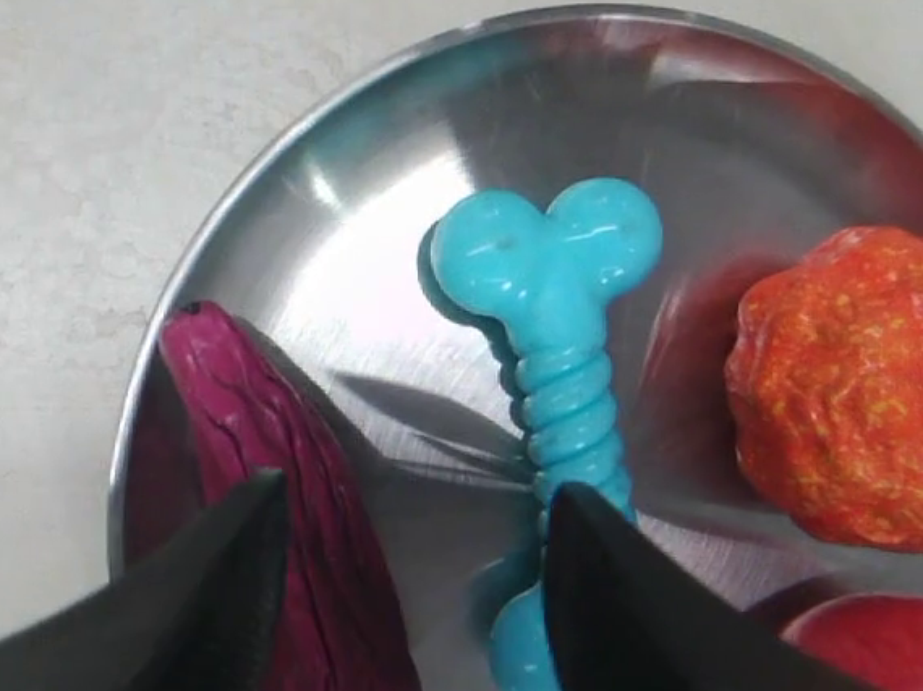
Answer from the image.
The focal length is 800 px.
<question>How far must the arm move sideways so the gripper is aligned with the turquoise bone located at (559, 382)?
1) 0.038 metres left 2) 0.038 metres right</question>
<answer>2</answer>
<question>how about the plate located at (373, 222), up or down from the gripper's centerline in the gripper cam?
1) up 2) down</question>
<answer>1</answer>
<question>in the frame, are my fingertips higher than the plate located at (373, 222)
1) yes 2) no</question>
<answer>2</answer>
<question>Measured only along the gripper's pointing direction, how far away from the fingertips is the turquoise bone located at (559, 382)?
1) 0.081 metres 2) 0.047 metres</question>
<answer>1</answer>
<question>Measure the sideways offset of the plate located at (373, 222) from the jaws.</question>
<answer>0.008 metres left</answer>
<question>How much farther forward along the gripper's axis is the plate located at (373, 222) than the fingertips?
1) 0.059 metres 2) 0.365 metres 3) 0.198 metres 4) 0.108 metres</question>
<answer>4</answer>
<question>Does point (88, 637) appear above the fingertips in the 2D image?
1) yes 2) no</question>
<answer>2</answer>
